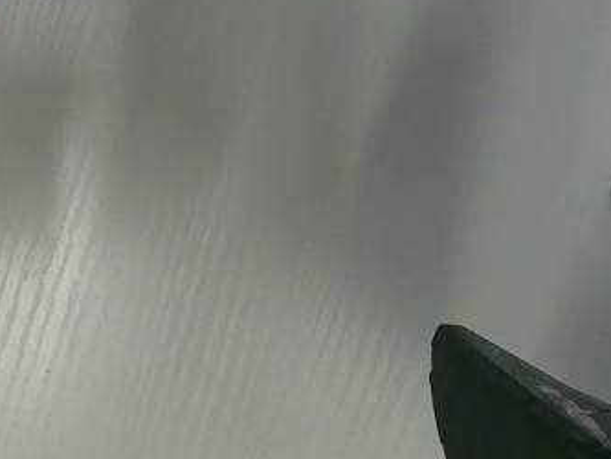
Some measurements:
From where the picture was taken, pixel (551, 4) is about 23.1 cm away.
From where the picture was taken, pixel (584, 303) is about 25.9 cm away.
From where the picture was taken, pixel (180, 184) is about 22.4 cm away.
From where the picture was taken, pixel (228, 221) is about 22.9 cm away.
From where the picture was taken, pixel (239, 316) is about 23.8 cm away.
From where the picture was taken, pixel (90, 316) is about 22.8 cm away.
